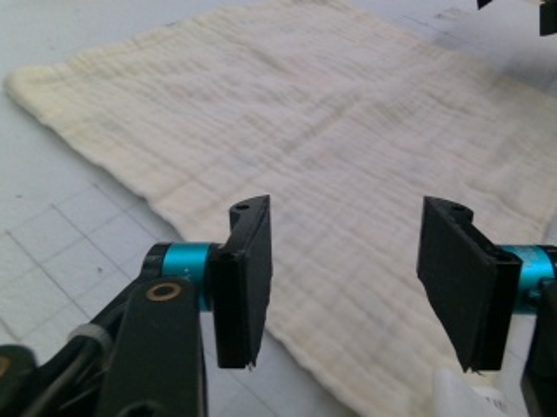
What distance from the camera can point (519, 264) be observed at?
0.068 metres

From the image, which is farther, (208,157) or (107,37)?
(107,37)

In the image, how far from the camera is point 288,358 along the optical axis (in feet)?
0.468

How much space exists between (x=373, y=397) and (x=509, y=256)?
89 millimetres

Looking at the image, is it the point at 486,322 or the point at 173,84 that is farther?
the point at 173,84

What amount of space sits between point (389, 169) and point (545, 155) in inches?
4.72

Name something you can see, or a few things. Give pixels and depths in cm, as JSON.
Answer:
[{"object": "cloth", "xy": [333, 112], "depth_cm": 25.0}]

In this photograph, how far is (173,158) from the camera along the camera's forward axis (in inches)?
8.16

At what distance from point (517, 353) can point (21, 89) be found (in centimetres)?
29.6

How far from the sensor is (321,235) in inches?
7.15

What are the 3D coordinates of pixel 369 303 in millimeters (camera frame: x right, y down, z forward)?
(40, 41, 160)

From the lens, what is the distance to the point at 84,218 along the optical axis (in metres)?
0.177

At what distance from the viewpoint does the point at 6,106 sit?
224mm

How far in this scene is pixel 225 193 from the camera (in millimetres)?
194

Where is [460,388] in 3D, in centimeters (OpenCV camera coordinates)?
(7.0, 6.9, 13.9)

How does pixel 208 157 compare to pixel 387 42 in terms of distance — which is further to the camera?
pixel 387 42

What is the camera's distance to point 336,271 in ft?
0.555
